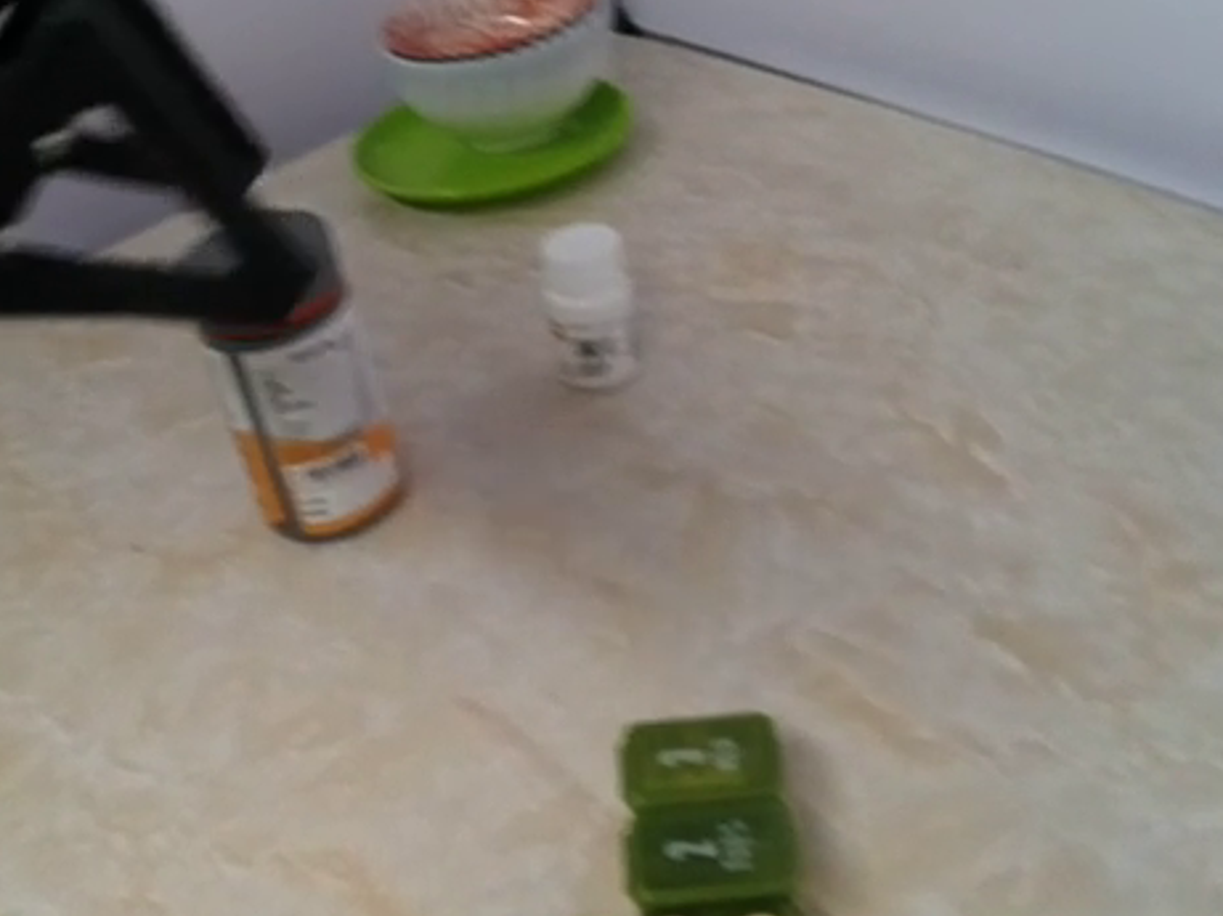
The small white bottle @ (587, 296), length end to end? About 6.4 cm
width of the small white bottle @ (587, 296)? About 3.2 cm
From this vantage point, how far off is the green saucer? About 72.0 cm
